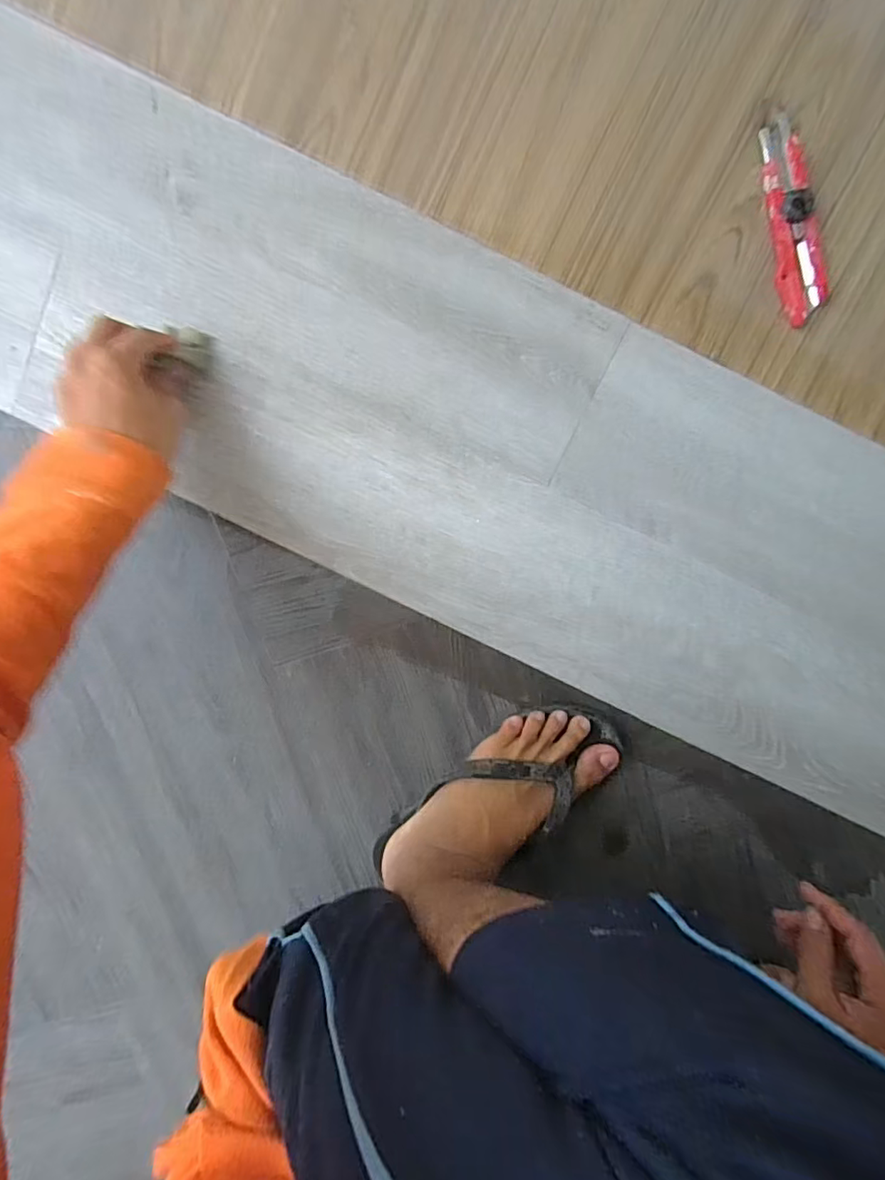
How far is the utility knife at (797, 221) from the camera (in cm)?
42.0
